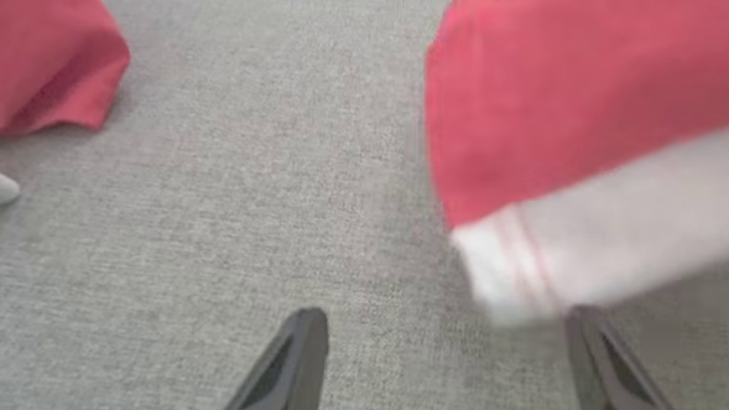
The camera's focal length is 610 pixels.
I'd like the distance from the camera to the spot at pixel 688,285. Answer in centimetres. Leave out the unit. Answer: 16.1
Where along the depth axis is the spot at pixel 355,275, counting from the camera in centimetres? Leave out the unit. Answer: 16.2
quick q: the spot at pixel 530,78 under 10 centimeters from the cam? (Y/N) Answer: N
